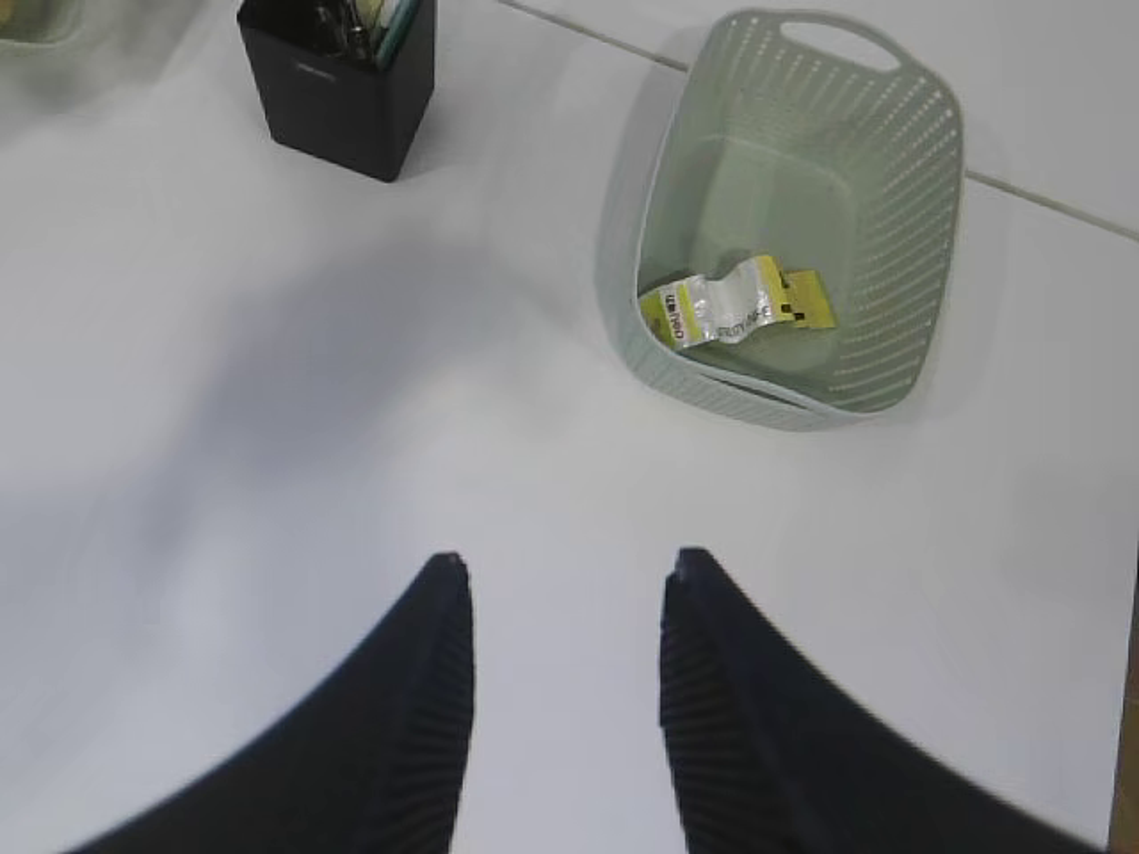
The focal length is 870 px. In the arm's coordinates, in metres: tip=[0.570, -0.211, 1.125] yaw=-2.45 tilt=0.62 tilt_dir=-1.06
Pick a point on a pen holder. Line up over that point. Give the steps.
Pen holder: pixel (342, 111)
Where the gripper would land: (470, 558)
Offset right in the picture ~ -0.067 m
Offset up in the picture ~ 0.226 m
Picture right, in the arm's axes = (cos(yaw), sin(yaw)) = (cos(-2.45), sin(-2.45)) = (-0.770, -0.638)
Picture up, in the arm's axes = (-sin(yaw), cos(yaw)) = (0.638, -0.770)
Move = offset right * picture right + offset up * picture up = -0.067 * (-0.770, -0.638) + 0.226 * (0.638, -0.770) = (0.196, -0.131) m
Goal = tip + move = (0.570, -0.211) + (0.196, -0.131) = (0.766, -0.342) m
Distance to move = sqrt(0.196**2 + (-0.131)**2) = 0.236 m
Lined up already (within 0.02 m)? 0.236 >= 0.02, so no
